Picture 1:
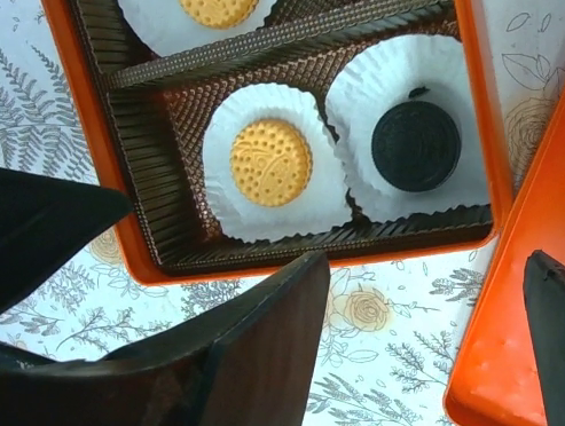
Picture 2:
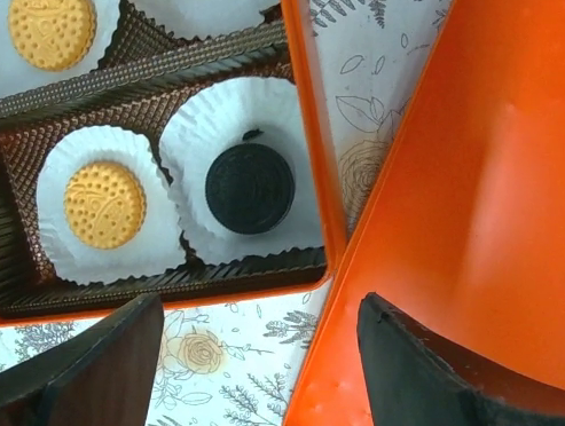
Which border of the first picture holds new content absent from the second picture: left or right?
left
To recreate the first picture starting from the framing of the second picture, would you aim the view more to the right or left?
left
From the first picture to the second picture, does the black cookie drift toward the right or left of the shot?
left
